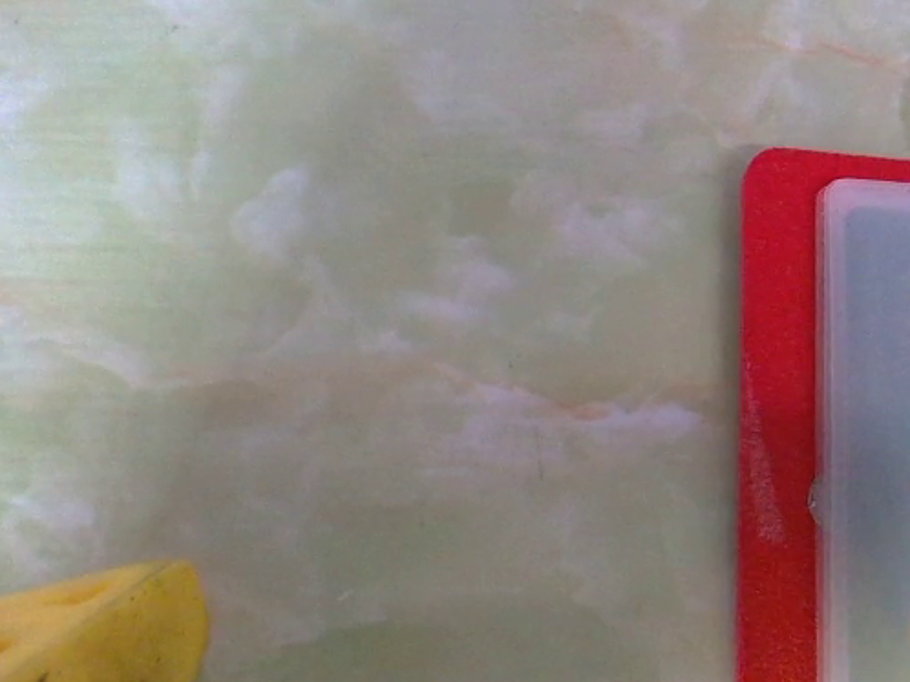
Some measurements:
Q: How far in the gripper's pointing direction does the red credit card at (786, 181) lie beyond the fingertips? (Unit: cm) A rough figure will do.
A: Looks like 5 cm.
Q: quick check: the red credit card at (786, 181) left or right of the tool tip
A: Looks like right.
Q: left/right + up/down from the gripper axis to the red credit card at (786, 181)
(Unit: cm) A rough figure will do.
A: Shift 4 cm to the right and 4 cm up.
